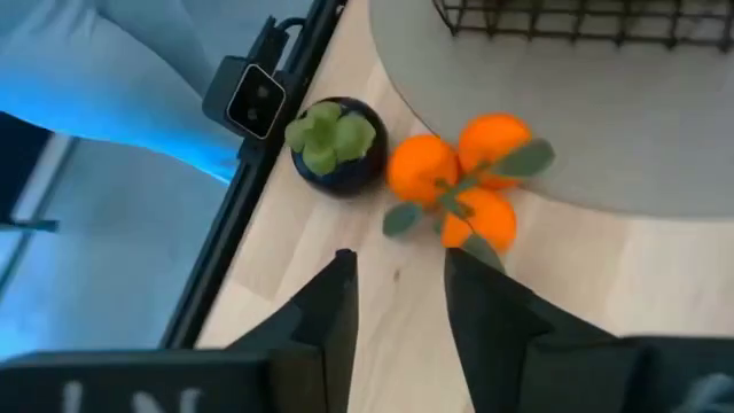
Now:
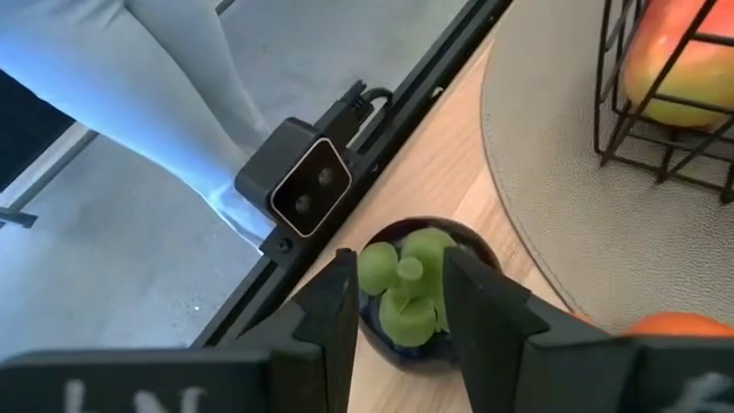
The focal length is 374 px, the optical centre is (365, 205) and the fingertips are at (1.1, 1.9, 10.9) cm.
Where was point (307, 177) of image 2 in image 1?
[249, 94]
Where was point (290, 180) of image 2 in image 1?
[237, 98]
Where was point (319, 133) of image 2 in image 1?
[249, 61]
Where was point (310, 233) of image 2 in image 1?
[265, 135]
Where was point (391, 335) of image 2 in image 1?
[314, 170]
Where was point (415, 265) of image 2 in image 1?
[310, 120]
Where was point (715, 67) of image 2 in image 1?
out of view
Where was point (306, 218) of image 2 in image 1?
[258, 125]
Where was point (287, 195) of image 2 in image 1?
[238, 109]
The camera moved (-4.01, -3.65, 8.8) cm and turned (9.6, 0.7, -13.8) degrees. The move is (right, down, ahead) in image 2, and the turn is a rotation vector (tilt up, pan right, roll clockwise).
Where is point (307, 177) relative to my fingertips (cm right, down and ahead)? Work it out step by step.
In image 1: (249, 94)
Lens distortion: small
With the camera's turn undone = (249, 94) rotated by (-9.6, -0.7, 13.8) degrees = (270, 135)
Disparity in y = 135 - 177 = -42 px
Pixels from centre = 135 - 205 = -70 px
Depth = (focal length * move down - pixels from centre * move ahead) / disparity = (374 * (-3.65) - (-70) * 8.8) / (-42) = (-1365.1 - (-616)) / (-42) = -749.1 / (-42) = 17.8 cm
Right of the camera = (x - centre x) * depth / focal length = (307 - 365) * 17.8 / 374 = -2.8 cm
Down from the camera = (y - centre y) * depth / focal length = (177 - 205) * 17.8 / 374 = -1.3 cm
From the fingertips = (right, down, depth) - fingertips = (-2.8, -1.3, 17.8) - (1.1, 1.9, 10.9) = (-3.9, -3.2, 6.9) cm
Between the fingers? no
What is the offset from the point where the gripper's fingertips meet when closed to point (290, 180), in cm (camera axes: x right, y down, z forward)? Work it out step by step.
In image 1: (237, 98)
Lens distortion: small
With the camera's turn undone = (237, 98) rotated by (-9.6, -0.7, 13.8) degrees = (258, 136)
Disparity in y = 136 - 180 = -44 px
Pixels from centre = 136 - 205 = -69 px
Depth = (focal length * move down - pixels from centre * move ahead) / disparity = (374 * (-3.65) - (-69) * 8.8) / (-44) = (-1365.1 - (-607.2)) / (-44) = -757.9 / (-44) = 17.2 cm
Right of the camera = (x - centre x) * depth / focal length = (290 - 365) * 17.2 / 374 = -3.4 cm
Down from the camera = (y - centre y) * depth / focal length = (180 - 205) * 17.2 / 374 = -1.1 cm
From the fingertips = (right, down, depth) - fingertips = (-3.4, -1.1, 17.2) - (1.1, 1.9, 10.9) = (-4.5, -3.0, 6.3) cm
Between the fingers? no
